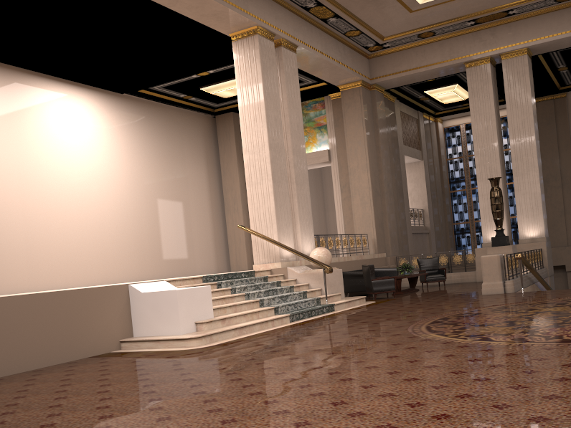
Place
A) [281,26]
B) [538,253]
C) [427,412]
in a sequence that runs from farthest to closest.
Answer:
[538,253] > [281,26] > [427,412]

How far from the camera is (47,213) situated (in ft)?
51.9

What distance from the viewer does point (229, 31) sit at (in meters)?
14.6

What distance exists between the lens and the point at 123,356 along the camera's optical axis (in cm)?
851

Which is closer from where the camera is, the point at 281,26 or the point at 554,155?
the point at 281,26

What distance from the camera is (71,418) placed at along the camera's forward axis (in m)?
4.83

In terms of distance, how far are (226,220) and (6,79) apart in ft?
28.0

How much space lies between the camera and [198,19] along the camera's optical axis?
45.2ft

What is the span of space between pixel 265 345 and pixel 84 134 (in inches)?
434

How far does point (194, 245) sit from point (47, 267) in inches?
223

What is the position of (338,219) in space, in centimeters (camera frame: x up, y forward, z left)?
(-19, 2047, -174)

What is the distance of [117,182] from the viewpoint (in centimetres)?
1798

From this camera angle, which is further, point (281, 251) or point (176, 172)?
point (176, 172)

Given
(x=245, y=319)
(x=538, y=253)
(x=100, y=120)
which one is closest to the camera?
(x=245, y=319)

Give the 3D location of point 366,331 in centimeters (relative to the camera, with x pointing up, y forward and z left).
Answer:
(-161, 850, -111)

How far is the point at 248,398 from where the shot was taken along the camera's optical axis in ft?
15.9

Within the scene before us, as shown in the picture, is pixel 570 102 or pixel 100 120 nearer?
pixel 100 120

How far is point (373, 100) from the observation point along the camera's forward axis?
65.4 ft

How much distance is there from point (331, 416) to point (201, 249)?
672 inches

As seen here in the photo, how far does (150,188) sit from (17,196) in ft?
14.9

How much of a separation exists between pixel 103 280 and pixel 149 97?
18.9 ft

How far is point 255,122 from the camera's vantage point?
1442 cm

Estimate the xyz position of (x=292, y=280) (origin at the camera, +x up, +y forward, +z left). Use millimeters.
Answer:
(-1447, 13626, -149)
